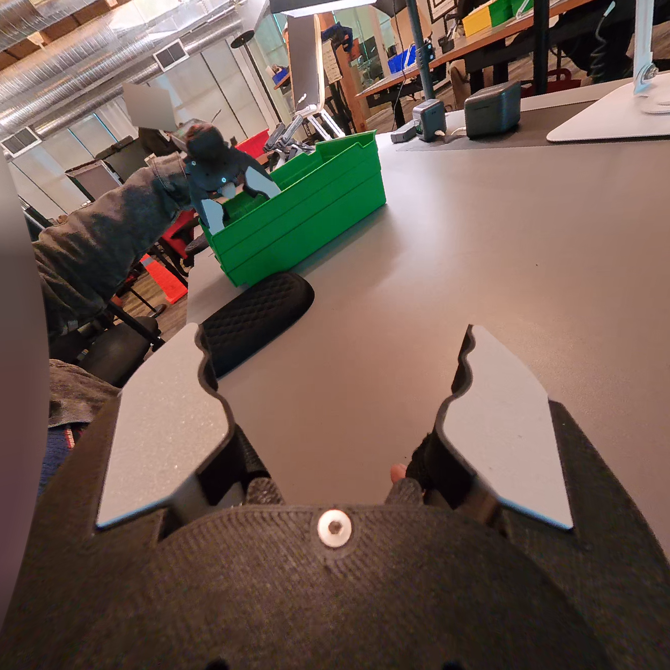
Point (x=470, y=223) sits 13 in from the camera.
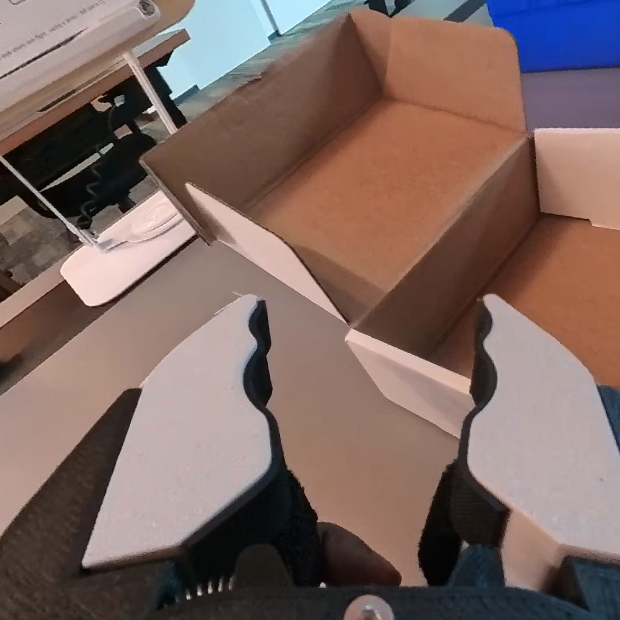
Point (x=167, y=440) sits 3 in from the camera.
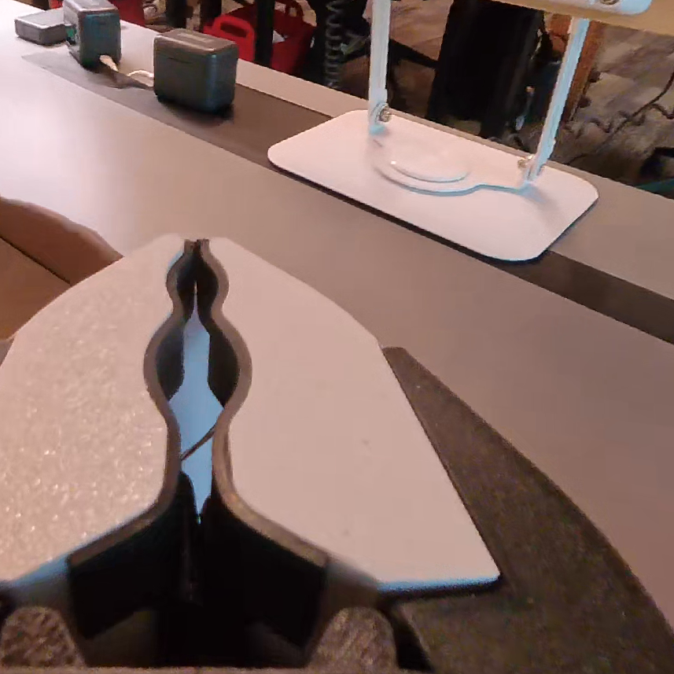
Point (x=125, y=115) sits 22 in from the camera.
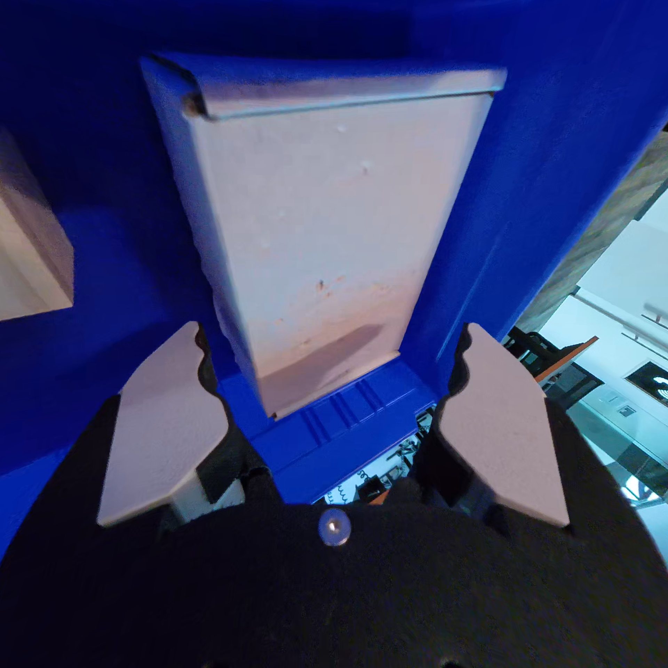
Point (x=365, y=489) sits 58 in from the camera.
